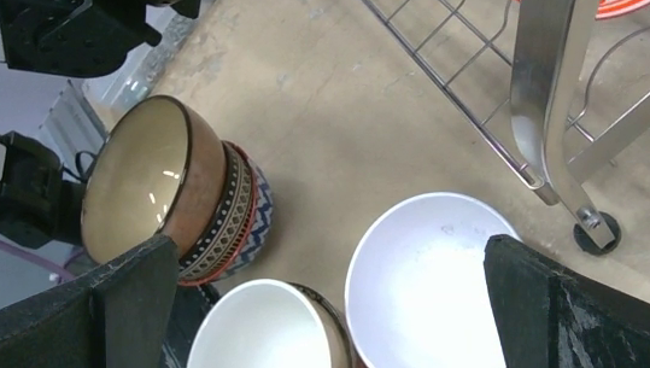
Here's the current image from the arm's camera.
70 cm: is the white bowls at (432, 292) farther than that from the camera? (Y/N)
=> N
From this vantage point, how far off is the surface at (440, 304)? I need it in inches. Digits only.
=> 12.8
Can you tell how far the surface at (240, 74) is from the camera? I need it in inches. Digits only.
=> 20.8
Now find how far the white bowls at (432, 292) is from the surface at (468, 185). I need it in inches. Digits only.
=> 2.9
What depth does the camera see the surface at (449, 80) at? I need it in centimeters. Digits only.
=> 37.3
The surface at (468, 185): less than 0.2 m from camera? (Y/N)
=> N
